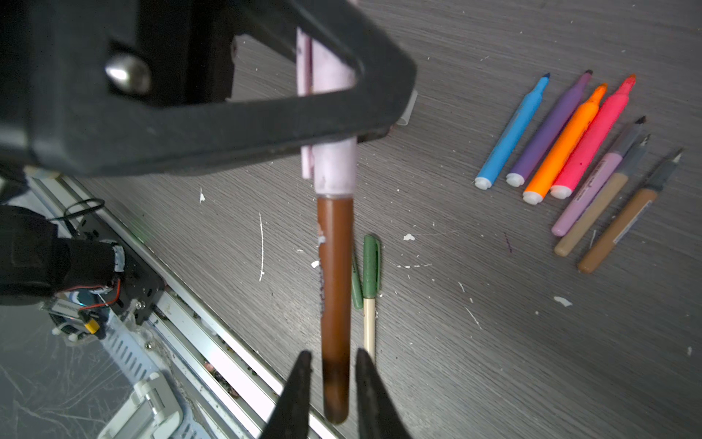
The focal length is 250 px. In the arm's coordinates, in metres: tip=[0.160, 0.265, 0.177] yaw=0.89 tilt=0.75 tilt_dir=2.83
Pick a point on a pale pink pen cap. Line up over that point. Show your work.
Pale pink pen cap: at (333, 167)
Where the gripper would land: (333, 362)
Gap right in the image ≈ 0.012 m
Gap up in the image ≈ 0.058 m
Image right, in the arm's axes = (cos(yaw), sin(yaw)) = (cos(0.89), sin(0.89)) = (0.629, 0.777)
Image up, in the arm's axes = (-sin(yaw), cos(yaw)) = (-0.777, 0.629)
Move = gap right * image right + gap up * image up = 0.012 * (0.629, 0.777) + 0.058 * (-0.777, 0.629) = (-0.038, 0.046) m
Goal = tip + move = (0.160, 0.265) + (-0.038, 0.046) = (0.122, 0.311) m
Distance to move = sqrt((-0.038)^2 + 0.046^2) = 0.060 m
Lined up to begin with (within 0.02 m)? 0.060 >= 0.02, so no
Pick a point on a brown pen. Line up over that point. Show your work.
Brown pen: at (336, 284)
Where the gripper would land: (333, 362)
Gap right in the image ≈ 0.010 m
Gap up in the image ≈ 0.027 m
Image right, in the arm's axes = (cos(yaw), sin(yaw)) = (cos(0.89), sin(0.89)) = (0.629, 0.777)
Image up, in the arm's axes = (-sin(yaw), cos(yaw)) = (-0.777, 0.629)
Move = gap right * image right + gap up * image up = 0.010 * (0.629, 0.777) + 0.027 * (-0.777, 0.629) = (-0.015, 0.025) m
Goal = tip + move = (0.160, 0.265) + (-0.015, 0.025) = (0.145, 0.290) m
Distance to move = sqrt((-0.015)^2 + 0.025^2) = 0.029 m
Lined up to begin with (within 0.02 m)? 0.029 >= 0.02, so no
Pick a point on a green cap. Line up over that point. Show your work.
Green cap: at (371, 266)
Where the gripper would land: (333, 362)
Gap right in the image ≈ -0.012 m (measured parallel to the ground, though from here the point appears right of the landing spot)
Gap up in the image ≈ 0.042 m
Image right, in the arm's axes = (cos(yaw), sin(yaw)) = (cos(0.89), sin(0.89)) = (0.629, 0.777)
Image up, in the arm's axes = (-sin(yaw), cos(yaw)) = (-0.777, 0.629)
Move = gap right * image right + gap up * image up = -0.012 * (0.629, 0.777) + 0.042 * (-0.777, 0.629) = (-0.040, 0.017) m
Goal = tip + move = (0.160, 0.265) + (-0.040, 0.017) = (0.120, 0.282) m
Distance to move = sqrt((-0.040)^2 + 0.017^2) = 0.043 m
Lined up to begin with (within 0.02 m)? 0.043 >= 0.02, so no
